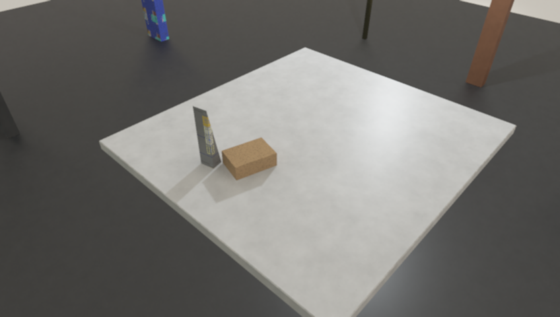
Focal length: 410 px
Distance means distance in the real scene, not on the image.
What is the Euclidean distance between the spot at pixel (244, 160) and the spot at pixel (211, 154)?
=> about 8.3 cm
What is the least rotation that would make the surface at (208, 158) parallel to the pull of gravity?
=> about 0°
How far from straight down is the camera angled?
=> about 52°
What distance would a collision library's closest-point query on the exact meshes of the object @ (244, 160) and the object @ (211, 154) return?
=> about 0.5 cm
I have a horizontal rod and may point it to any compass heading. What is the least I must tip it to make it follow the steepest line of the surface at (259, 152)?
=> about 0°
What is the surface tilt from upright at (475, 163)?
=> about 90°
